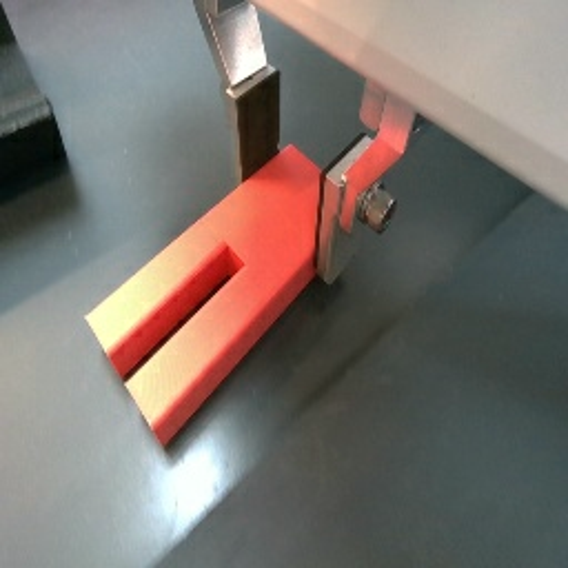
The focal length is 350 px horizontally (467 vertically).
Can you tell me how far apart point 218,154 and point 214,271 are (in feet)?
0.201

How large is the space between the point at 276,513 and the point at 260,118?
0.362 feet

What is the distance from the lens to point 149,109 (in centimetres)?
18.8

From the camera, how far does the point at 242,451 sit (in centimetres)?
11.8

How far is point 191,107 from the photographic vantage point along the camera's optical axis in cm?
19.1

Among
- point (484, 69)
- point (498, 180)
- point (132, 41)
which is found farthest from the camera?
point (132, 41)

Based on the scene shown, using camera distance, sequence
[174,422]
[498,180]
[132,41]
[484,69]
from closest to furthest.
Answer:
1. [484,69]
2. [174,422]
3. [498,180]
4. [132,41]

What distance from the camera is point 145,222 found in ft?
0.509

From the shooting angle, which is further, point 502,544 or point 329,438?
point 329,438

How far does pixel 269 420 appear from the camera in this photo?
0.402ft

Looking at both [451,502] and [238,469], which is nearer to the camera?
[451,502]

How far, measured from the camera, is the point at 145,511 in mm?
108

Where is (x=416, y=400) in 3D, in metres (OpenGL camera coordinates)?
(0.039, -0.025, -0.098)

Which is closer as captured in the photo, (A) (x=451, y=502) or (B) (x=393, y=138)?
(A) (x=451, y=502)

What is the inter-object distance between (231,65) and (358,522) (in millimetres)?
121

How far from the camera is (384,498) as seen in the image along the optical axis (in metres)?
0.080

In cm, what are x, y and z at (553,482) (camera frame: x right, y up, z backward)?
(5.4, -2.9, -6.8)

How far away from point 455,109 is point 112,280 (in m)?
0.129

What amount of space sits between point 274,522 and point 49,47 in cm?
23.4

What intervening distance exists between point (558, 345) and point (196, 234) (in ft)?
0.392

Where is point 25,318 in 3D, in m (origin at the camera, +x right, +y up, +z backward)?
(-0.097, -0.010, -0.132)

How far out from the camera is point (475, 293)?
12.4 cm

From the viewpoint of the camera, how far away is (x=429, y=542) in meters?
0.069
